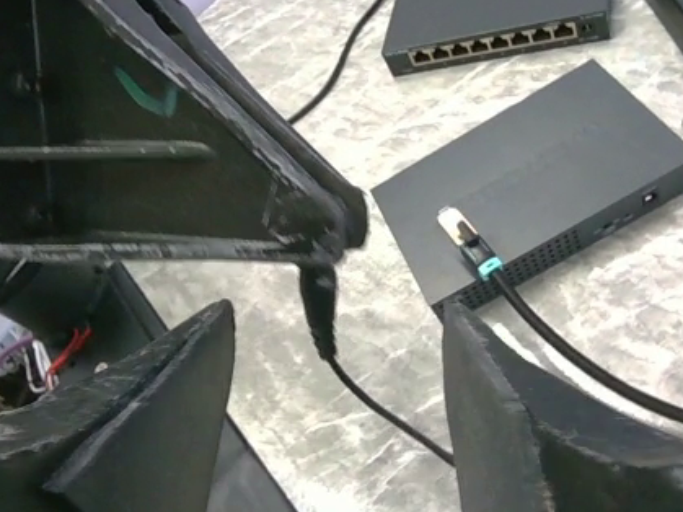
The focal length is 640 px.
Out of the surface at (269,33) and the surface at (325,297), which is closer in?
the surface at (325,297)
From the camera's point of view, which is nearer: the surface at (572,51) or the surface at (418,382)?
the surface at (418,382)
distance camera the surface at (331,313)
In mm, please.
approx. 153 mm
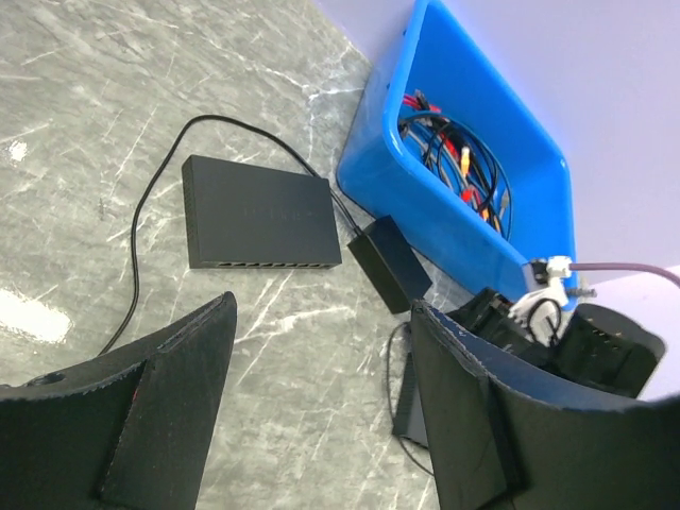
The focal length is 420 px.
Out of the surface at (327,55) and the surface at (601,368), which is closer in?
the surface at (601,368)
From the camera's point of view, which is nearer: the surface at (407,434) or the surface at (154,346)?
the surface at (154,346)
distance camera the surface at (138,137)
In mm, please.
approx. 369 mm
